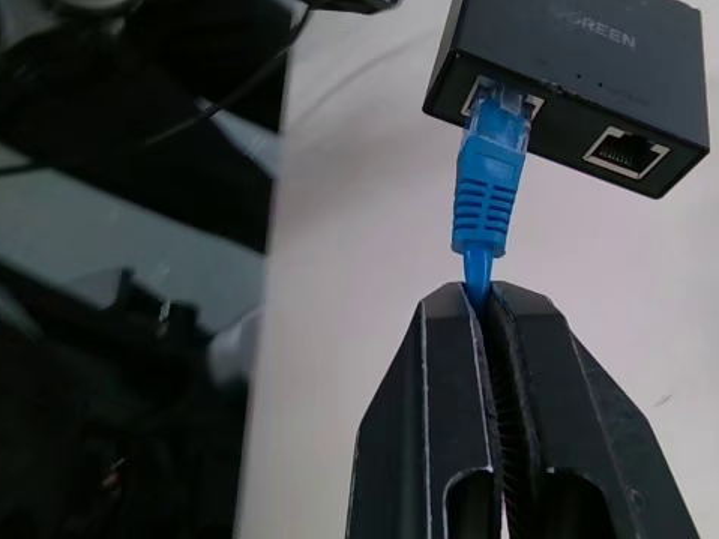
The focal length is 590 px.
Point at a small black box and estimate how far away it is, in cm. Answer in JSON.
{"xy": [605, 53], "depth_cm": 11.7}
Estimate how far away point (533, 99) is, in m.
0.113
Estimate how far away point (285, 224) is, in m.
0.322
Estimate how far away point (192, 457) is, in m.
0.427
